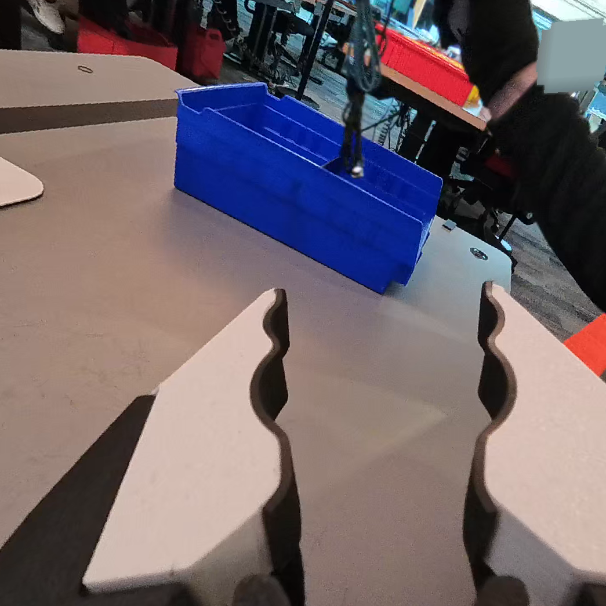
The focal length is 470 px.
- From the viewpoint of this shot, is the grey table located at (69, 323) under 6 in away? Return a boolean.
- false
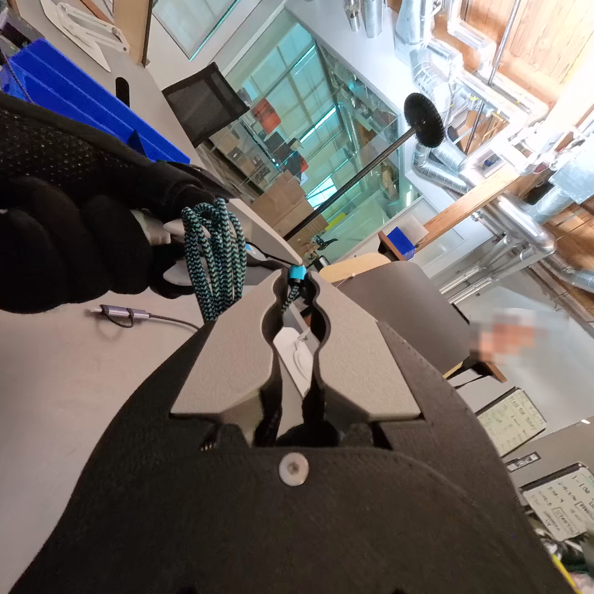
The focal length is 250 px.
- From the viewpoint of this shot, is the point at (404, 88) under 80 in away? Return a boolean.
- false
